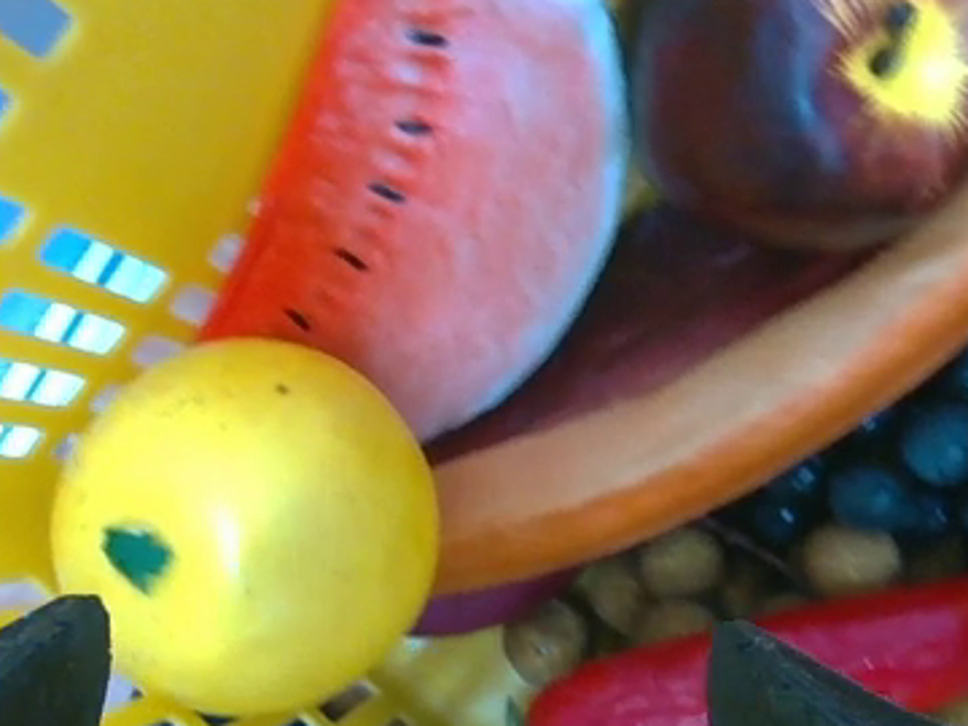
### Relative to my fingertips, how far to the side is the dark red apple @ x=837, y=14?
Right 7.3 centimetres.

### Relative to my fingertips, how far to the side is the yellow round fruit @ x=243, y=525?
Left 3.0 centimetres.

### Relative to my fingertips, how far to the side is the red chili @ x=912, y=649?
Right 11.0 centimetres.

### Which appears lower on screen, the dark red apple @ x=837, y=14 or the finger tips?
The finger tips.

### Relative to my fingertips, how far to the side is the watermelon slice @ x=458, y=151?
Right 0.9 centimetres.

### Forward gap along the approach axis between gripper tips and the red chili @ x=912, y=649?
4.3 centimetres.

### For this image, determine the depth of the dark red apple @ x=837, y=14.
17.9 centimetres.

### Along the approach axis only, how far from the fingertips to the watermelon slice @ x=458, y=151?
11.1 centimetres.

